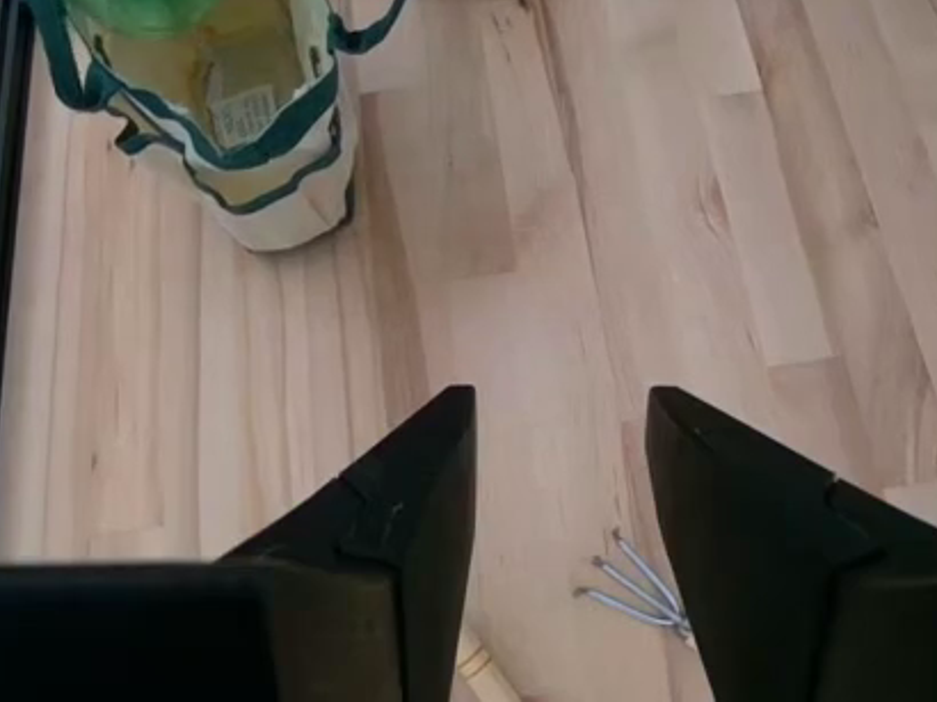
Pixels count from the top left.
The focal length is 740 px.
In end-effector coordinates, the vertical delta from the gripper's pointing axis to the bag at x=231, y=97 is 14 mm up.
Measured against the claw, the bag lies left.
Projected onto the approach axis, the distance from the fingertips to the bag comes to 399 mm.
